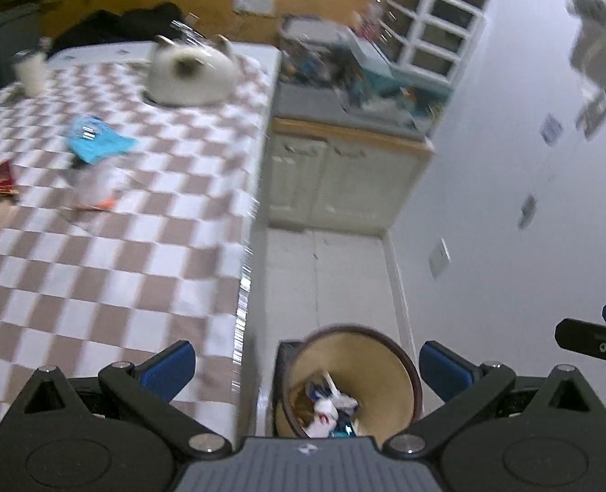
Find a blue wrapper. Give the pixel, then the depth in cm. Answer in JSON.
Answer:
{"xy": [97, 143], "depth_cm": 37.2}

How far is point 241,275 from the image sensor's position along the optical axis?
322mm

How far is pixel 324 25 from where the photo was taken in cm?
113.0

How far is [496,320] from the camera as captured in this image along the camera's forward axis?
70.3 cm

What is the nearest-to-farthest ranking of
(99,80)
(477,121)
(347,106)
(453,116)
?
(99,80) < (477,121) < (453,116) < (347,106)

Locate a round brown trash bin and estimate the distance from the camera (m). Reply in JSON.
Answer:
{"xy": [408, 370], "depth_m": 0.559}

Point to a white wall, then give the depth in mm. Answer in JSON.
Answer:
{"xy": [535, 206], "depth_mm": 609}

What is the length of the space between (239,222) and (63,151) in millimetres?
333

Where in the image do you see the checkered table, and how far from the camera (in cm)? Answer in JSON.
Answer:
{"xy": [103, 270], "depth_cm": 30.4}

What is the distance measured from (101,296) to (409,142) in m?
1.057

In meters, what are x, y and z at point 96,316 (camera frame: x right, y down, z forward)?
(-0.194, 0.064, 0.271)

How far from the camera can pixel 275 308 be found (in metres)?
1.167

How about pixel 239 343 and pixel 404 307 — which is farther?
pixel 404 307

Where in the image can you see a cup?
(33, 70)

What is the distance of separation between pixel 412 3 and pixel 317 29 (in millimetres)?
418

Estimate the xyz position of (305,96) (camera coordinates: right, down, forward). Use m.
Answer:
(0.008, -0.521, 1.100)

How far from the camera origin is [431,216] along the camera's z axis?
1.092m

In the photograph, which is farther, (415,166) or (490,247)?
(415,166)

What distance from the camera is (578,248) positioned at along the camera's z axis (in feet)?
1.568

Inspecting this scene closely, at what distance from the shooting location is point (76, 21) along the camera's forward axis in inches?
42.53

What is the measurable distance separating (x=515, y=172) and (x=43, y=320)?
90.1 centimetres

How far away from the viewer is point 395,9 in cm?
88.3
